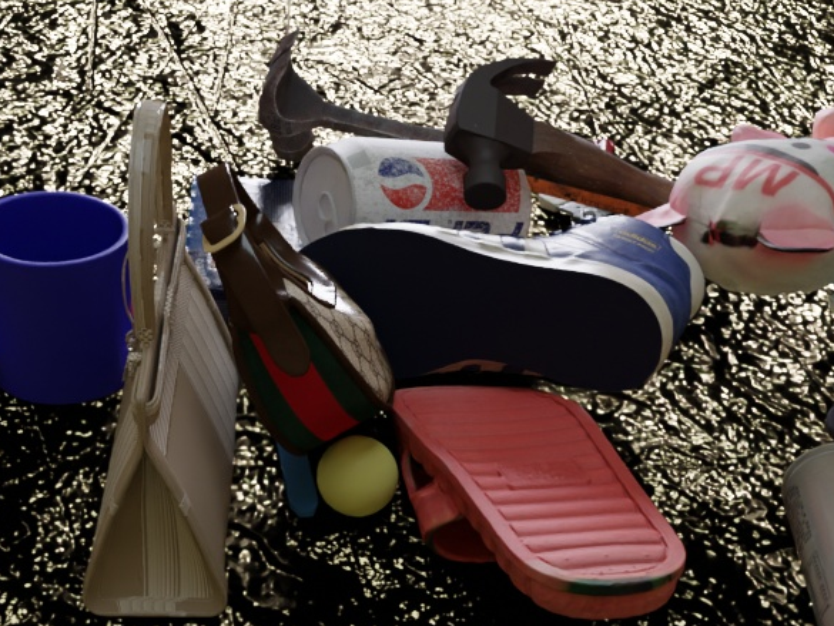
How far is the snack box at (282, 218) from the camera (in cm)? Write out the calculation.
Opposite edges: (291, 178), (220, 310)
True size across the view ≈ 9.4 cm
Size in pixels = √((291 − 220)² + (310 − 178)²) = 150 px
Focal length ≈ 1310 px
Depth = focal length × true size / size in pixels = 1310 × 9.4 / 150 = 82.1 cm
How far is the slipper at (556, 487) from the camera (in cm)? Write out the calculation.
Opposite edges: (393, 412), (685, 563)
True size across the view ≈ 15.9 cm
Size in pixels = √((685 − 393)² + (563 − 412)²) = 329 px
Depth = focal length × true size / size in pixels = 1310 × 15.9 / 329 = 63.3 cm
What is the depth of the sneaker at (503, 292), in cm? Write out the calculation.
Opposite edges: (347, 295), (706, 282)
True size across the view ≈ 20.5 cm
Size in pixels = √((706 − 347)² + (295 − 282)²) = 359 px
Depth = focal length × true size / size in pixels = 1310 × 20.5 / 359 = 74.8 cm
